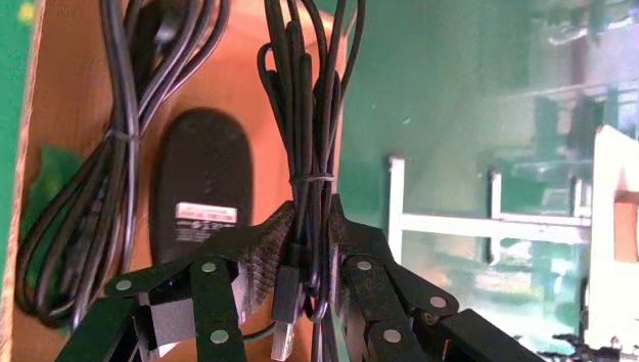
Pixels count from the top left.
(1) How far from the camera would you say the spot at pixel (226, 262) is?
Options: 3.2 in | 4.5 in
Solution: 4.5 in
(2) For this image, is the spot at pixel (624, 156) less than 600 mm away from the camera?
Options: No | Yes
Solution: No
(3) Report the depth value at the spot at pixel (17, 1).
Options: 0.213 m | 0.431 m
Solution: 0.213 m
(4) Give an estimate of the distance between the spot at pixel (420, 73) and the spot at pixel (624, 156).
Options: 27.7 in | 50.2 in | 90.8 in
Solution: 27.7 in
